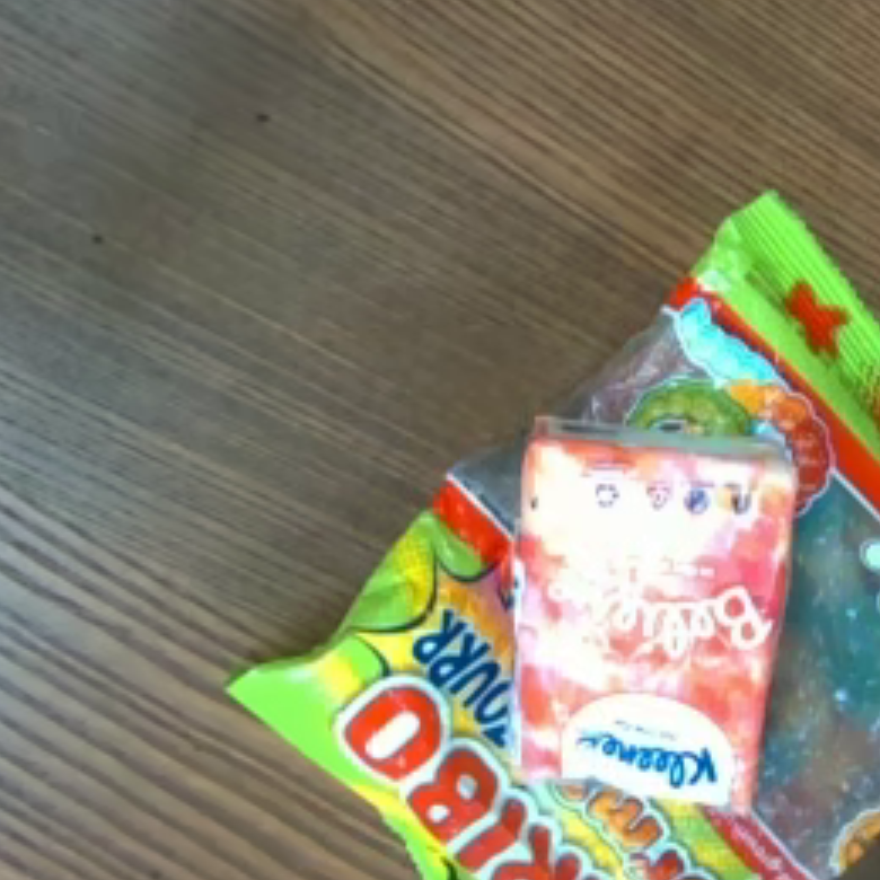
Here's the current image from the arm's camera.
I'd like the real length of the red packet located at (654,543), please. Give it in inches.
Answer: 2.9 inches
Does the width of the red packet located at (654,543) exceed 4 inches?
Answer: nope
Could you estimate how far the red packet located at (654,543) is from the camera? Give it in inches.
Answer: 8.3 inches
